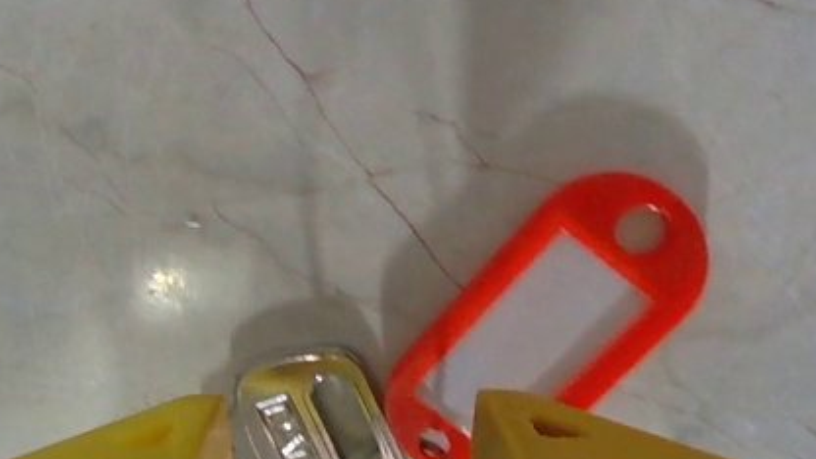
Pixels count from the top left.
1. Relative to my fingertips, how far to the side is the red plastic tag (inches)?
1.1 in to the right
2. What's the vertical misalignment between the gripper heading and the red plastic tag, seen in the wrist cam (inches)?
0.5 in up
